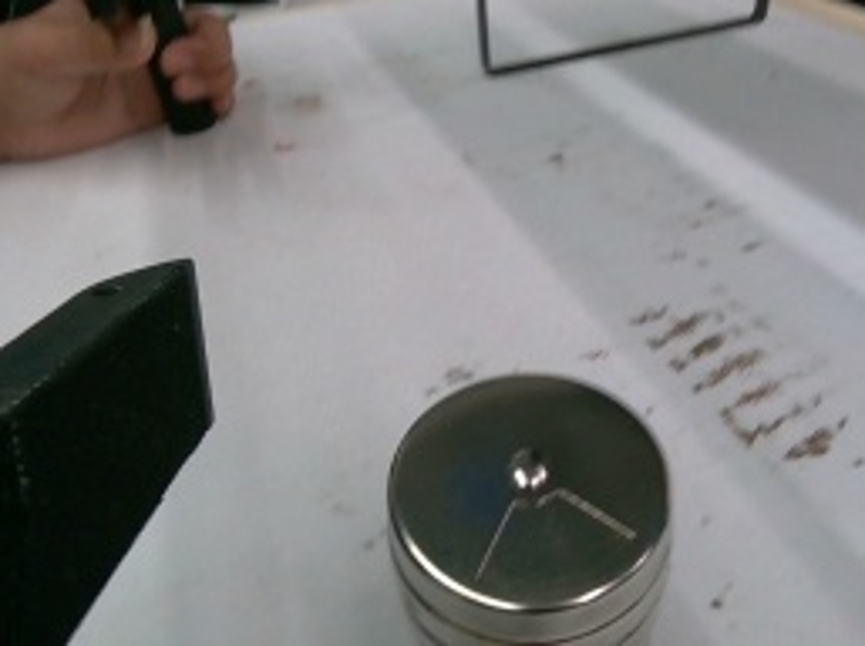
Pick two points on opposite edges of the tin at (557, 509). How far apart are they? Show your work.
Actual size: about 3.8 cm
Edge pixels: (388, 509), (668, 509)
Size in pixels = 668 - 388 = 280 px
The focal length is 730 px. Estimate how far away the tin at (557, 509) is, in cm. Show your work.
Distance = focal length * actual size / size in pixels = 730 * 3.8 / 280 = 9.9 cm
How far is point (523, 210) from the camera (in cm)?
30.9
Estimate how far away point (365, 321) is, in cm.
25.5
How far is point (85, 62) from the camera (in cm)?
31.7
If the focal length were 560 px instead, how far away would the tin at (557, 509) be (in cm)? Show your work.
Distance = focal length * actual size / size in pixels = 560 * 3.8 / 280 = 7.6 cm
